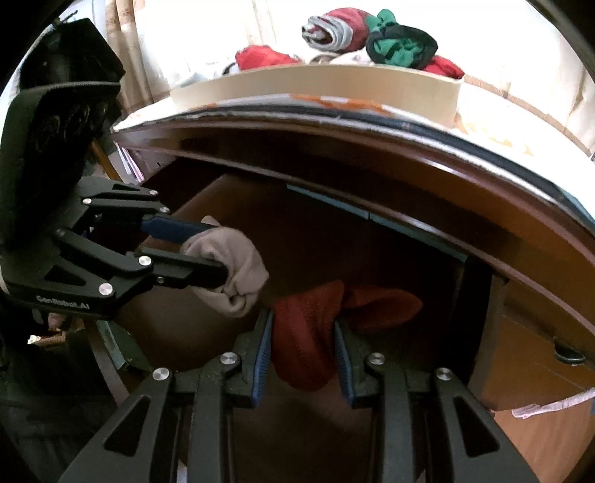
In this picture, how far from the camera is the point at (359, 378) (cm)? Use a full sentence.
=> Looking through the camera, the point at (359, 378) is about 6.8cm away.
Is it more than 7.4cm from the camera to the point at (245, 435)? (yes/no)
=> Yes
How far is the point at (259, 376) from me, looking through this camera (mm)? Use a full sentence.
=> The range from the camera to the point at (259, 376) is 73mm.
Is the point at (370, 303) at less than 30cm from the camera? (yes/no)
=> Yes
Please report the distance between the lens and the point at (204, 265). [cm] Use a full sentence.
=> The camera sees the point at (204, 265) at a depth of 13.3cm.
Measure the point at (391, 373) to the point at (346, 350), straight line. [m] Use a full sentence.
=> In the real scene, the point at (391, 373) and the point at (346, 350) are separated by 0.022m, point to point.
